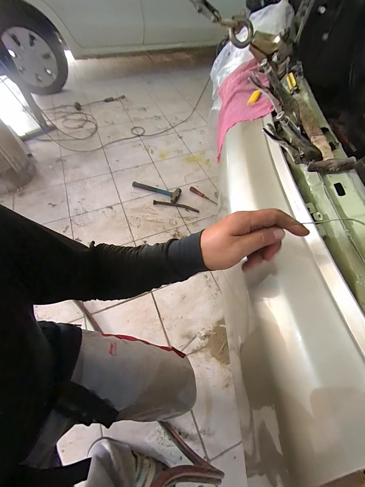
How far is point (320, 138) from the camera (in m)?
0.394
